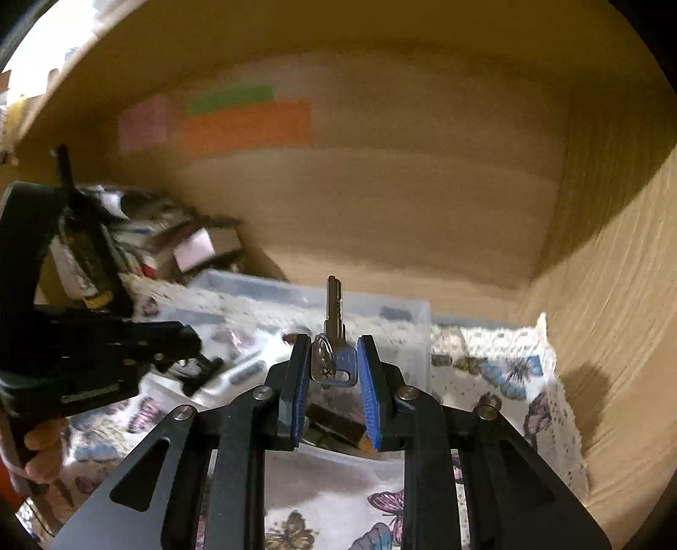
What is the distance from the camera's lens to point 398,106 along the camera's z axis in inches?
9.10

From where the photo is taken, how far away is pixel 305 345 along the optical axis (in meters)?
0.113

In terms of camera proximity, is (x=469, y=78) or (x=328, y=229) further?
(x=328, y=229)

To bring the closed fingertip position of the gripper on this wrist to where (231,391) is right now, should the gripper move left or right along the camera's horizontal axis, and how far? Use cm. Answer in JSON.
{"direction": "left", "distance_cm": 9.5}

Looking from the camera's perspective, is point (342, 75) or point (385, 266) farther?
point (385, 266)

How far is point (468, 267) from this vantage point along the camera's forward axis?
314 mm

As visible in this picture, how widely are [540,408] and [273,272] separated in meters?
0.402

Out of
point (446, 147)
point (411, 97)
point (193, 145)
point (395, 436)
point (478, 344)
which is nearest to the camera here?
point (395, 436)

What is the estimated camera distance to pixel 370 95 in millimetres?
232

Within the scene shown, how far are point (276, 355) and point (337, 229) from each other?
0.578 feet

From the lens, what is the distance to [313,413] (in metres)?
0.208

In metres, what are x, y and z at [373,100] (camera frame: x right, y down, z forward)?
(0.045, -0.197, 0.234)

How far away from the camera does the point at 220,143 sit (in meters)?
0.298

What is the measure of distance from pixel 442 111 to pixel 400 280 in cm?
22.6

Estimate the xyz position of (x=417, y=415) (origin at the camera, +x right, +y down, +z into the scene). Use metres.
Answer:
(0.025, 0.039, 0.067)

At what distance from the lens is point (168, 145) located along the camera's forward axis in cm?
31.0

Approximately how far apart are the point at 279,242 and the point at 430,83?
285 mm

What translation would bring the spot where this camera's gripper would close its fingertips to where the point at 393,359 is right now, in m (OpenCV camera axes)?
(0.066, 0.049, 0.145)

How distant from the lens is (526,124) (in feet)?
0.636

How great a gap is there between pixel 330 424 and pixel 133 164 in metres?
0.512

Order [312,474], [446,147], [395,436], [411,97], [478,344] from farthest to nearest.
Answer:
[478,344]
[446,147]
[411,97]
[312,474]
[395,436]

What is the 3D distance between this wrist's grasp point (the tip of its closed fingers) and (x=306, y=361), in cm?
3.1

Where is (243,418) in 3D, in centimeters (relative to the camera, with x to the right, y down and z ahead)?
(-2.6, 4.0, 6.6)

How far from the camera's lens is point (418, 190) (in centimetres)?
28.1

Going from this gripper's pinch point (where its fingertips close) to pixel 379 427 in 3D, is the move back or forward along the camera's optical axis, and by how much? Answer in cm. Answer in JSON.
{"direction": "back", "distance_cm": 6.2}

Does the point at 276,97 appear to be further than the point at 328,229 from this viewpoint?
No

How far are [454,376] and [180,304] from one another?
0.351 metres
